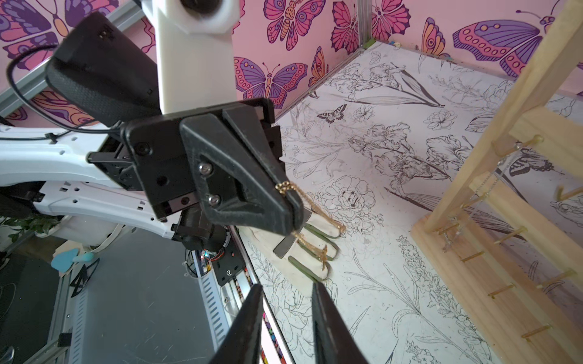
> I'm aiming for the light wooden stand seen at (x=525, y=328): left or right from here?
Right
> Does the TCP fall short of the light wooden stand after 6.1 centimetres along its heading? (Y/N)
Y
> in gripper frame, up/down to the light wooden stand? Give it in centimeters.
Down: 20.1 centimetres
